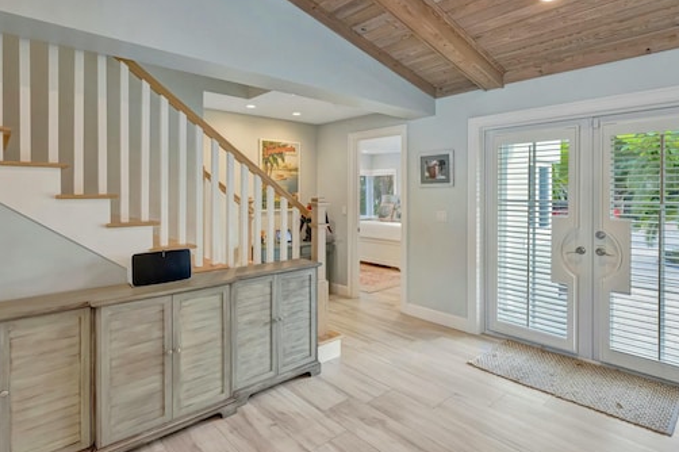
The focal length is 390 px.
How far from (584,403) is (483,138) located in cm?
225

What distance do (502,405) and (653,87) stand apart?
242cm

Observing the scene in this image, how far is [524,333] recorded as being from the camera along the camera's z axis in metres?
3.63

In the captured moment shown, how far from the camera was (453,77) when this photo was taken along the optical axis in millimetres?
3573

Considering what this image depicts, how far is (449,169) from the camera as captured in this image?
12.9ft

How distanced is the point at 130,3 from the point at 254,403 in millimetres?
2483

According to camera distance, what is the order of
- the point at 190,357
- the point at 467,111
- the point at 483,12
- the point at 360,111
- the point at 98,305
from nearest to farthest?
the point at 98,305 < the point at 190,357 < the point at 483,12 < the point at 467,111 < the point at 360,111

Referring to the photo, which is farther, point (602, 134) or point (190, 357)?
point (602, 134)

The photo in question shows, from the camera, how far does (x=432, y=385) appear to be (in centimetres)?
287

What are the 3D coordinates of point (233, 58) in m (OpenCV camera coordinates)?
(-0.66, -1.03, 2.29)

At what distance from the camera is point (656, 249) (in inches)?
115

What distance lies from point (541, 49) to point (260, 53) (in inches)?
84.0

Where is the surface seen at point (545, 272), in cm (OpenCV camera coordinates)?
(175, 39, 346)

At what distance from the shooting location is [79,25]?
1.75m

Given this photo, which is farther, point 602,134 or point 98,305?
point 602,134

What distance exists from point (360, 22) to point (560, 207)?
222 cm

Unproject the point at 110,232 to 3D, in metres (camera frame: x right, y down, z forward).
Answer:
(-1.30, 0.03, 2.10)

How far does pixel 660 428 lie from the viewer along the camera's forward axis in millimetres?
2406

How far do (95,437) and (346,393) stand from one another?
151 cm

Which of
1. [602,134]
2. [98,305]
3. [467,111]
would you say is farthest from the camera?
[467,111]

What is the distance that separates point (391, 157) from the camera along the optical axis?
27.8ft

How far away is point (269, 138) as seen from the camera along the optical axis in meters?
5.02

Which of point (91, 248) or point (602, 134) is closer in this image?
point (91, 248)
